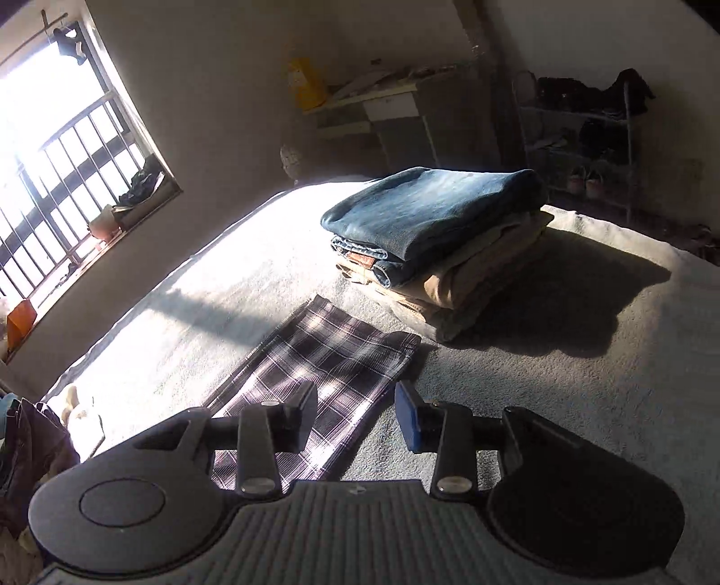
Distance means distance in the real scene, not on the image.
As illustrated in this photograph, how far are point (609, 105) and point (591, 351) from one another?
102.9 centimetres

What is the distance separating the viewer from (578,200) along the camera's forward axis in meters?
1.03

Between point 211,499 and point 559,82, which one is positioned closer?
point 211,499

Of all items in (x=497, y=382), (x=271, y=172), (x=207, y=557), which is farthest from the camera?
(x=271, y=172)

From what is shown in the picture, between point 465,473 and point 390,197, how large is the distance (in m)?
0.42

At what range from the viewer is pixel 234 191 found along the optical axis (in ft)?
4.99

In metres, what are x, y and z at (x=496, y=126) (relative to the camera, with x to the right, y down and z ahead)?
(0.597, -0.777, 1.197)

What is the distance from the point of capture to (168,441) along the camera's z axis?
0.07 meters

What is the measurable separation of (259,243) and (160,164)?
4.423 feet

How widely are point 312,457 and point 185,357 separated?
35.2 centimetres

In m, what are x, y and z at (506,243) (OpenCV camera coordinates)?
(0.169, -0.073, 0.348)

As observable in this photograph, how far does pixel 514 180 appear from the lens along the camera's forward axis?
344 mm

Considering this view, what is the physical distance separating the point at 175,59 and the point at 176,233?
2.930 feet

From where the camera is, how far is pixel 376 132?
4.184 feet

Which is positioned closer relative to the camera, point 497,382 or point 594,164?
point 497,382

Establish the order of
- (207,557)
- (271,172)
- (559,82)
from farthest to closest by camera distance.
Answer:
(271,172)
(559,82)
(207,557)

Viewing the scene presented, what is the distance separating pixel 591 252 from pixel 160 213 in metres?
1.66

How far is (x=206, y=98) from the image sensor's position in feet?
4.12

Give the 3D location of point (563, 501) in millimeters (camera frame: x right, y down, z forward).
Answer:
(39, 36, 46)

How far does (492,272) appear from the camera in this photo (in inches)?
13.84

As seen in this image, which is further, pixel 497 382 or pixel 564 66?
pixel 564 66

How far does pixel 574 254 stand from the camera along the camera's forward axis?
392 mm

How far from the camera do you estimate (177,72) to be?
1123 mm
